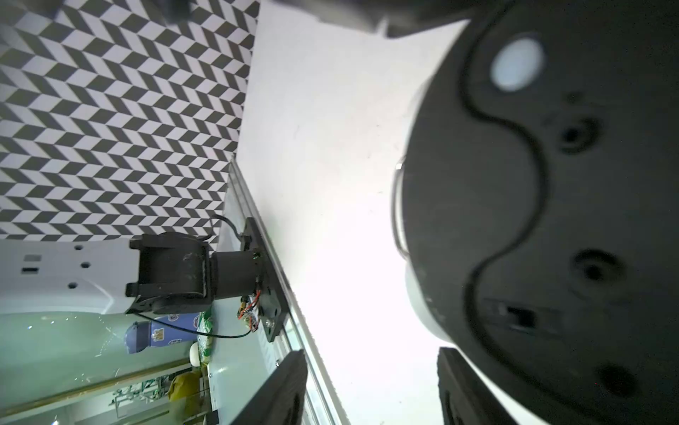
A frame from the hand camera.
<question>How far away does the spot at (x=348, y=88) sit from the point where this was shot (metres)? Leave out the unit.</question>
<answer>0.212</answer>
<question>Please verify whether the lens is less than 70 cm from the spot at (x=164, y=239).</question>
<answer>yes</answer>
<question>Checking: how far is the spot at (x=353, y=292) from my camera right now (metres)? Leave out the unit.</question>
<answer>0.205</answer>
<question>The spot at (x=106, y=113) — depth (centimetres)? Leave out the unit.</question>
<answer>40.3</answer>
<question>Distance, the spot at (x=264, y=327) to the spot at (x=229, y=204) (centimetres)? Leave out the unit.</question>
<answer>32.2</answer>
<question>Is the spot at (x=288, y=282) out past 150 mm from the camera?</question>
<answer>yes</answer>
